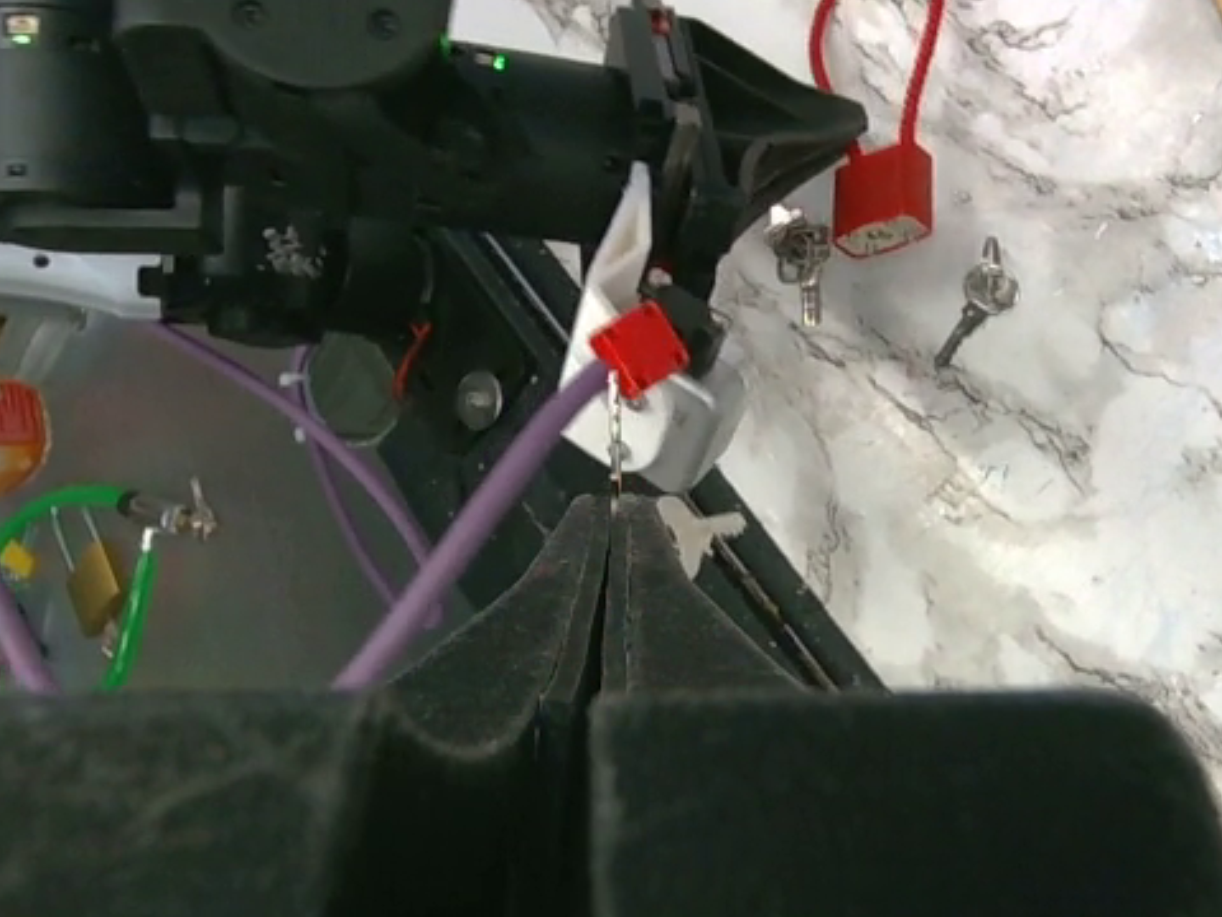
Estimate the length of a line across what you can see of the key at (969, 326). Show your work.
True size ≈ 4.1 cm
Edge pixels: (947, 366), (1003, 268)
Size in the image = sqrt((1003 - 947)^2 + (366 - 268)^2) = 113 px
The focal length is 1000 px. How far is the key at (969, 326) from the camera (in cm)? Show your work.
Distance = focal length * true size / size in the image = 1000 * 4.1 / 113 = 36.3 cm
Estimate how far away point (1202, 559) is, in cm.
32.7
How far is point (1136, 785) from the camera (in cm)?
3.2
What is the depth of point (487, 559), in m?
0.498
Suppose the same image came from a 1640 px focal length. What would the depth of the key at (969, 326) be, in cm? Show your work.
Distance = focal length * true size / size in the image = 1640 * 4.1 / 113 = 59.5 cm
